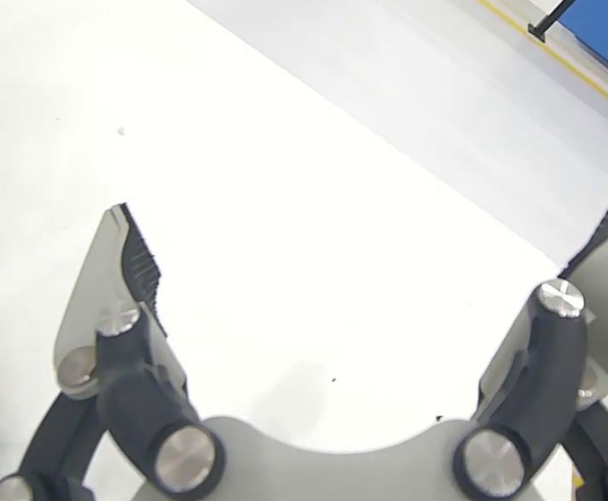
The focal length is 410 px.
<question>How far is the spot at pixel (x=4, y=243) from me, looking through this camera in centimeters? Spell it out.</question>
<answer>Twenty-eight centimetres</answer>
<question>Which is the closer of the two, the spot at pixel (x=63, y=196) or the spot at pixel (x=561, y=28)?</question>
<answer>The spot at pixel (x=63, y=196)</answer>
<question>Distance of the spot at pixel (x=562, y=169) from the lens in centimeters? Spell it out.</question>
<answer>One hundred sixty-nine centimetres</answer>
